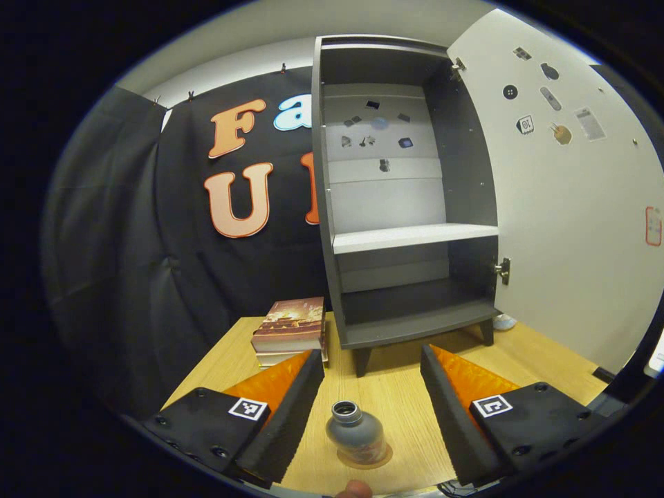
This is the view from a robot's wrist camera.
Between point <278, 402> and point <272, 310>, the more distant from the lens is point <272, 310>.
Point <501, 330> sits 46.5 cm from the camera.
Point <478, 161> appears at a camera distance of 41.9 cm.
